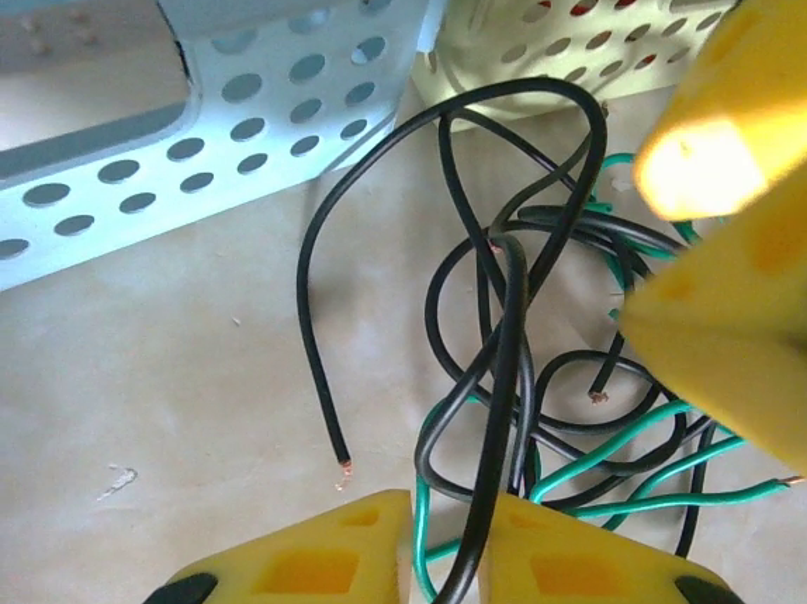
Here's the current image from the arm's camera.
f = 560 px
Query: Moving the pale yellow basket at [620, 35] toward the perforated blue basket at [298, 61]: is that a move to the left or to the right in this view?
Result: left
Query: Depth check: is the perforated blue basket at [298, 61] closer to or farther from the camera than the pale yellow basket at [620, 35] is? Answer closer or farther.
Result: closer
